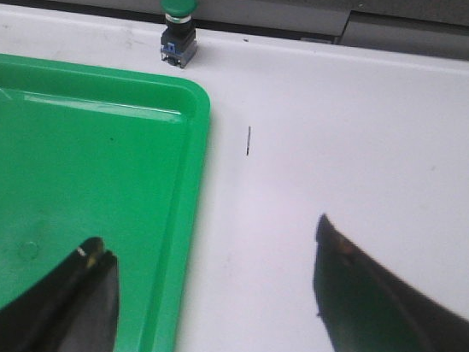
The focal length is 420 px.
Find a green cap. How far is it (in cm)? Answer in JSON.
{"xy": [178, 3], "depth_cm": 44.0}
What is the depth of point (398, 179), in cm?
41.4
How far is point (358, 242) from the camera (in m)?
0.373
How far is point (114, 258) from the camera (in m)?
0.116
